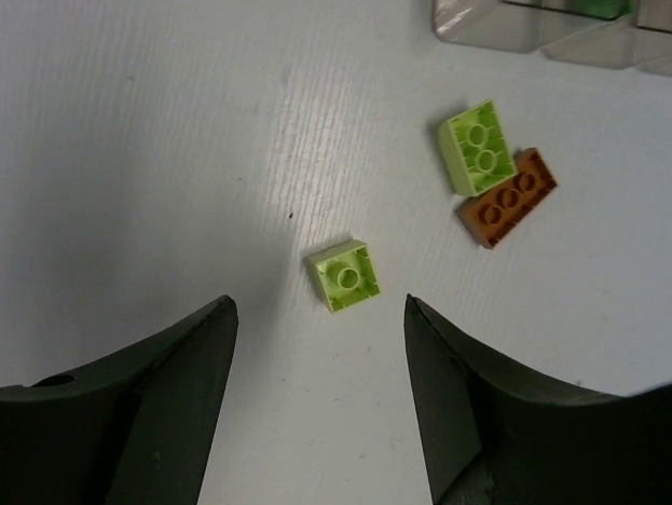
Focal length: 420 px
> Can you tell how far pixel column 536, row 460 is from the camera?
I'd say 5.6 centimetres.
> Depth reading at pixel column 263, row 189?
That's 23.9 centimetres.
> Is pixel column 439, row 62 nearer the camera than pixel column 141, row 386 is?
No
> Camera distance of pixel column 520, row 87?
I'd say 27.3 centimetres.
